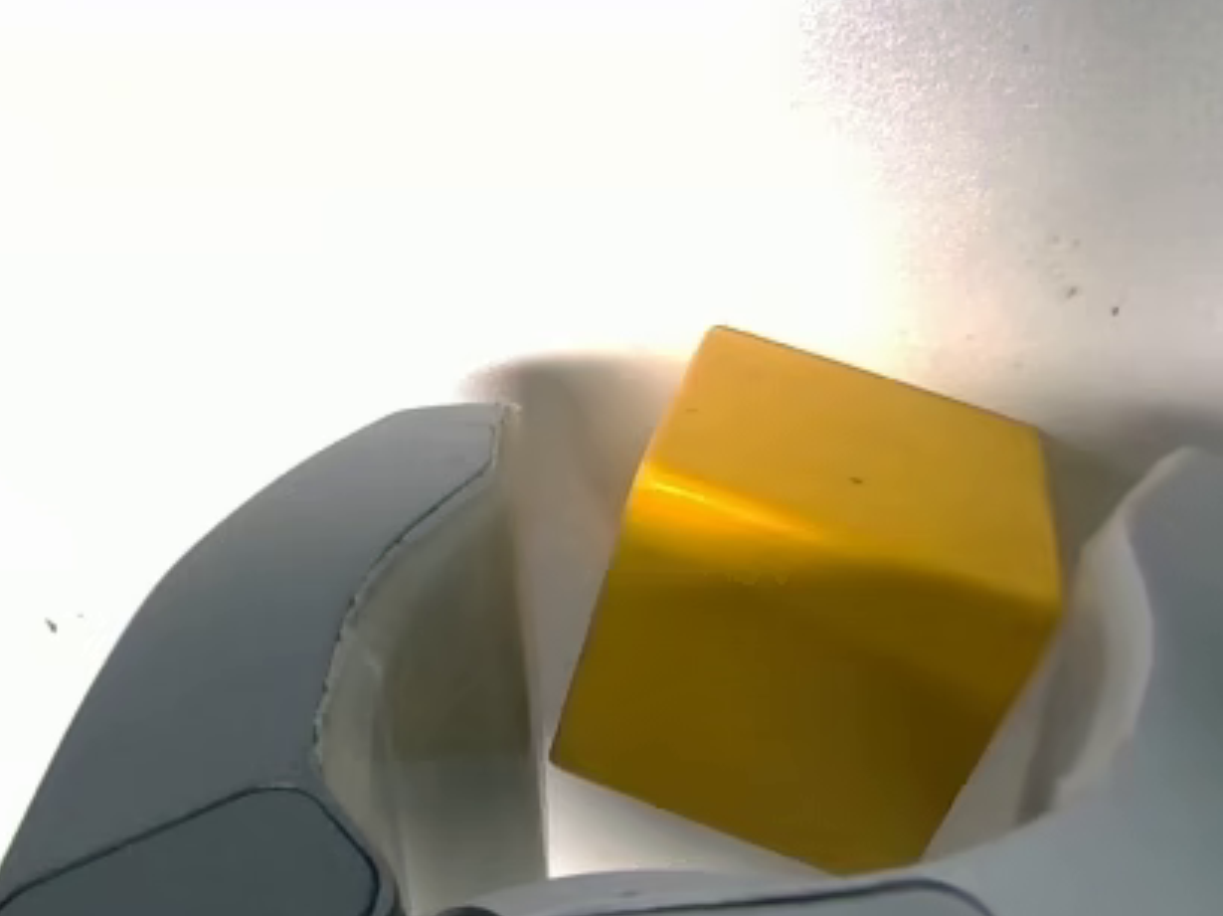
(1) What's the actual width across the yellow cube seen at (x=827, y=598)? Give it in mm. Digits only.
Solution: 39
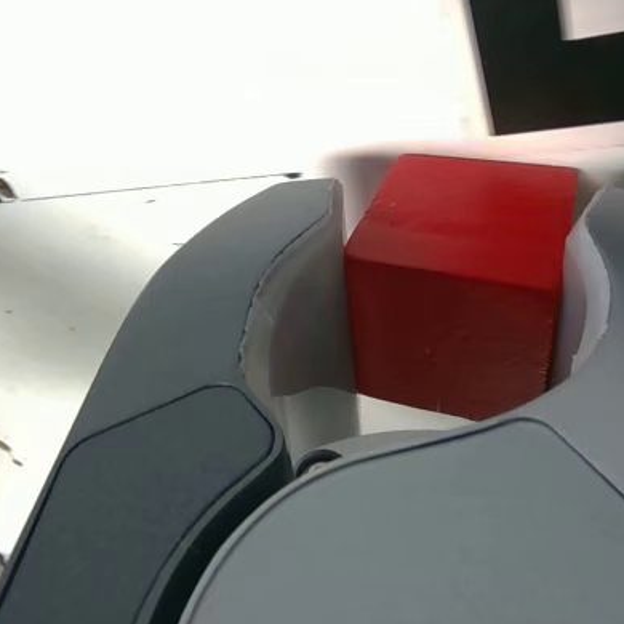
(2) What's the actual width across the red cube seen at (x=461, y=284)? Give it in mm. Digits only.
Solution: 39
